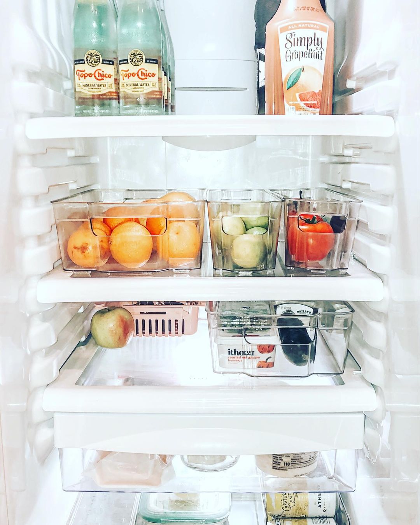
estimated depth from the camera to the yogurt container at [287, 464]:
1.119 meters.
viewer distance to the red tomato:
1.076 meters.
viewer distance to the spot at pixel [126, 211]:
1.085 meters.
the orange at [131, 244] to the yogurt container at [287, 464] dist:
0.396 meters.
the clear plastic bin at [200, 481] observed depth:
1.129 meters.
